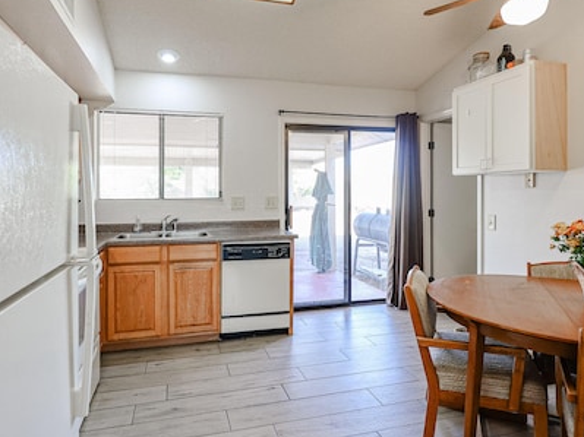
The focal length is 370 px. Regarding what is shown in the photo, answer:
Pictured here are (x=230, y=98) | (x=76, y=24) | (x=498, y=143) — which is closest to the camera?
(x=76, y=24)

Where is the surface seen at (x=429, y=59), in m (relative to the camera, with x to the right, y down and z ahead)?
(1.38, -1.62, 3.68)

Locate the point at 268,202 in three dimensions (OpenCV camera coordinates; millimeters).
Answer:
(-258, -183, 3905)

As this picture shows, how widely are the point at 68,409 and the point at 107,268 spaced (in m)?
2.03

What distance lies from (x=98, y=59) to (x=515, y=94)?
3.09 metres

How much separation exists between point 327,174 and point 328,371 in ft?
7.16

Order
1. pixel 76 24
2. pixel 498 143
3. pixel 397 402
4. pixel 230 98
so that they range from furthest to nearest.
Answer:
pixel 230 98, pixel 498 143, pixel 397 402, pixel 76 24

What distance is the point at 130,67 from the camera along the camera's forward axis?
339cm

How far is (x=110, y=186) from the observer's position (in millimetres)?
3486

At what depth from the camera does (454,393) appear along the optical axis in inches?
72.9

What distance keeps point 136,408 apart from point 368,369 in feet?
5.17

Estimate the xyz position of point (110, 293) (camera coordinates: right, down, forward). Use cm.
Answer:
(-145, 58, 291)

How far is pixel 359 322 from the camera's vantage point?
3.77 metres

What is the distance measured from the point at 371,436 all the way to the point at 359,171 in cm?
287

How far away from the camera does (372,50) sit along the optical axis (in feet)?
11.4

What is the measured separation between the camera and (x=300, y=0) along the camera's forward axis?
109 inches

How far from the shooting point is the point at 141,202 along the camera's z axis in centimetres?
356

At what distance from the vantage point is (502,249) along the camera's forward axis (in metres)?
3.35

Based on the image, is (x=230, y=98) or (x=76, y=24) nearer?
(x=76, y=24)

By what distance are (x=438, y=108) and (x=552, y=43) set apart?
4.02ft

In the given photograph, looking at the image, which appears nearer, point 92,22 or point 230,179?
point 92,22

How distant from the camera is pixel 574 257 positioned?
5.95 feet

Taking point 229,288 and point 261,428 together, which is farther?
point 229,288
